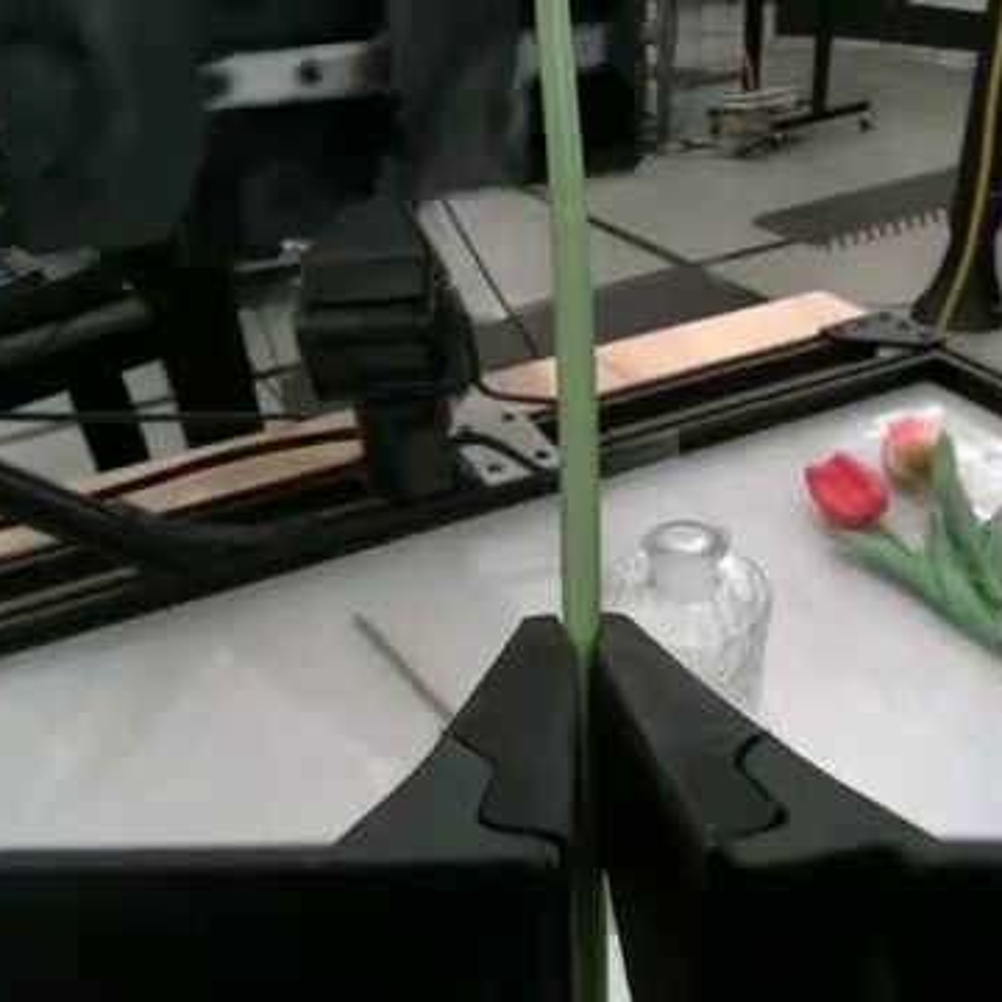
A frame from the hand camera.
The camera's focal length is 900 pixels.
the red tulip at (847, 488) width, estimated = 3.7 centimeters
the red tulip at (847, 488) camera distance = 48.3 centimeters
